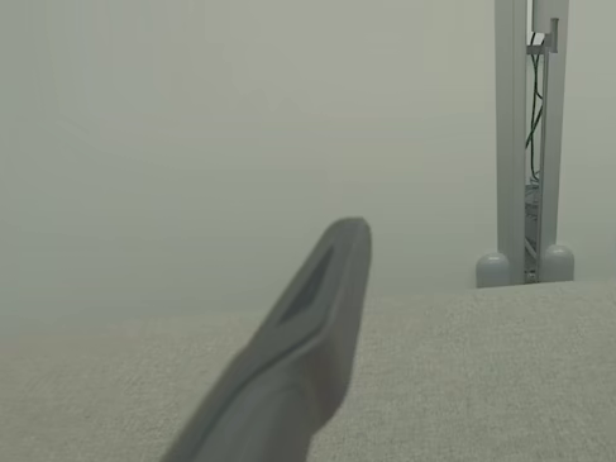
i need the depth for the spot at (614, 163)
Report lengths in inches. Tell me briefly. Close to 24.5 inches.
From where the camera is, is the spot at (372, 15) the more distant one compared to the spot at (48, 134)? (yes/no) no
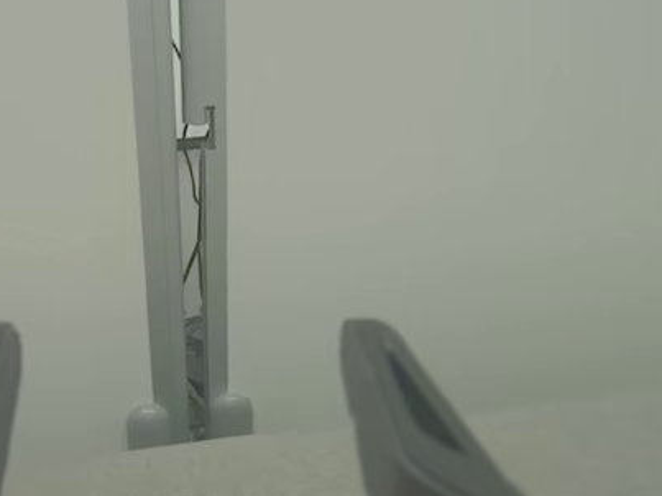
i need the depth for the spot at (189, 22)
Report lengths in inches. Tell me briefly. Close to 24.5 inches.
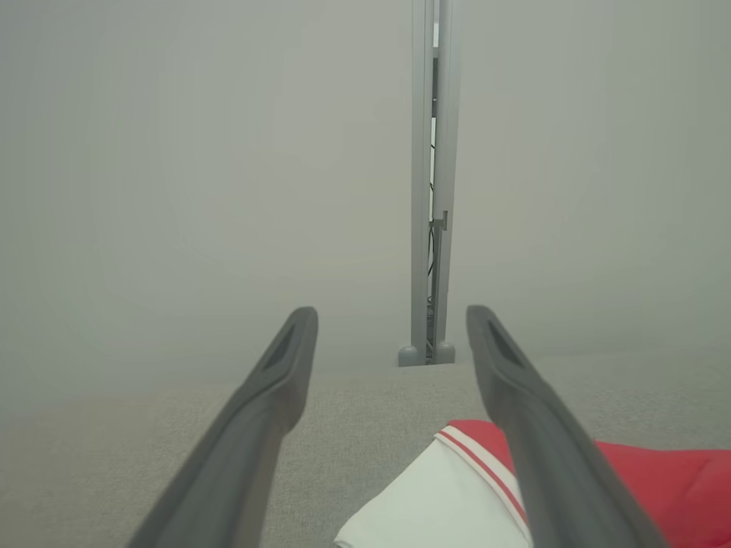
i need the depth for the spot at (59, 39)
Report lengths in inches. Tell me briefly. Close to 22.0 inches.
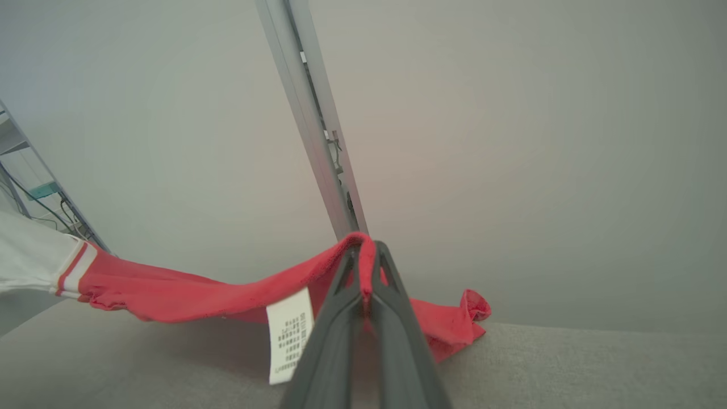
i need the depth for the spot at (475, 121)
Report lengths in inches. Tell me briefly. Close to 15.0 inches.
